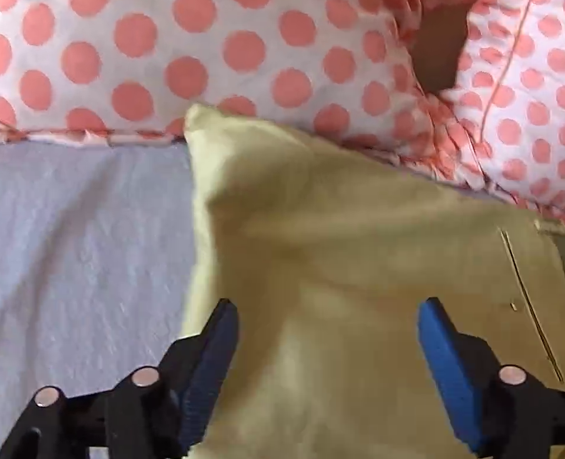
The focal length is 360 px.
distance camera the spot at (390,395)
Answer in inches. roughly 6.3 in
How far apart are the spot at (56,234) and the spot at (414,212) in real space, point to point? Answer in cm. roughly 21.8 cm
